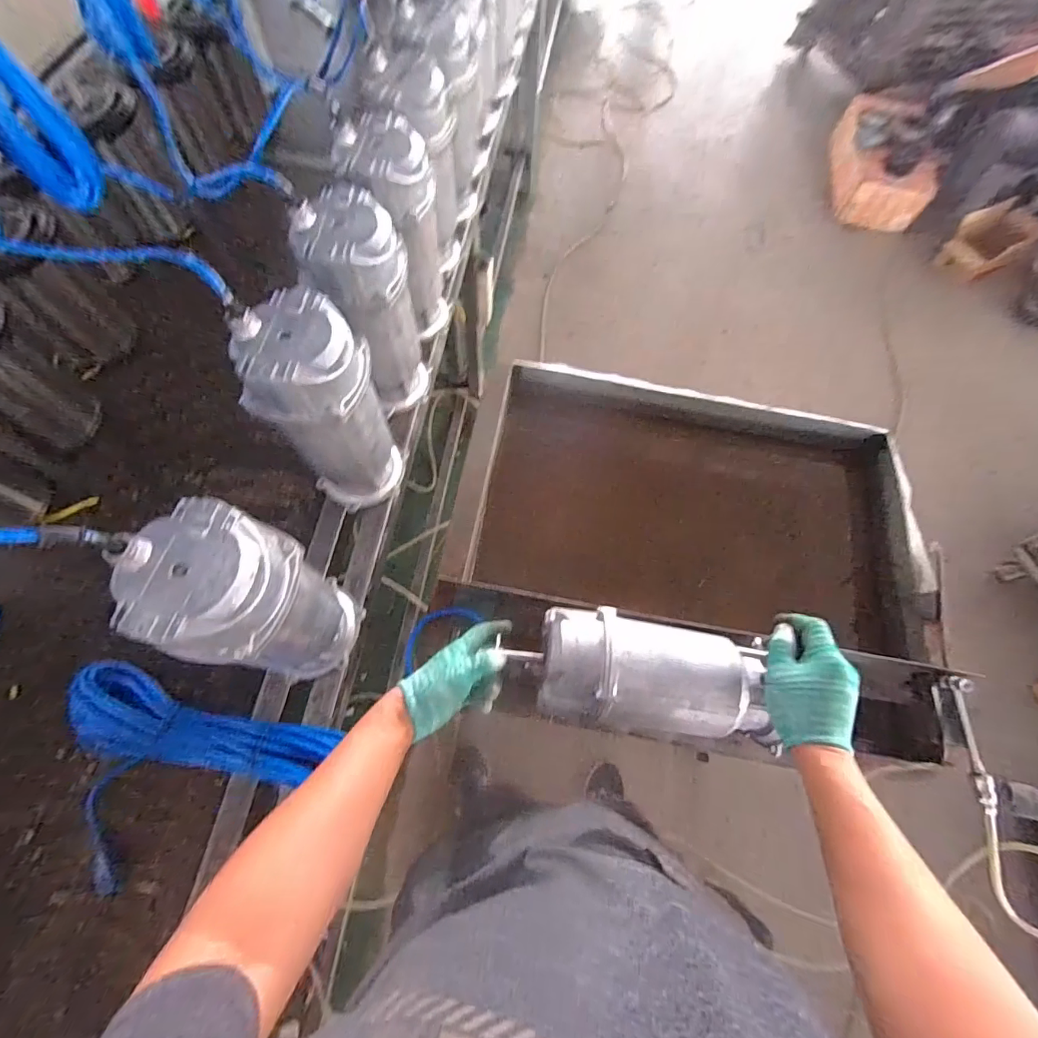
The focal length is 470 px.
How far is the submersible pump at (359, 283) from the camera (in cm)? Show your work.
Opposite edges: (300, 203), (424, 395)
Real size ≈ 33.0 cm
Apparent size = √((424 - 300)² + (395 - 203)²) = 229 px
Distance from the camera = focal length × real size / apparent size = 470 × 33.0 / 229 = 67.7 cm
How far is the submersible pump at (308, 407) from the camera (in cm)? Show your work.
Opposite edges: (285, 288), (354, 509)
Real size ≈ 30.3 cm
Apparent size = √((354 - 285)² + (509 - 288)²) = 232 px
Distance from the camera = focal length × real size / apparent size = 470 × 30.3 / 232 = 61.4 cm
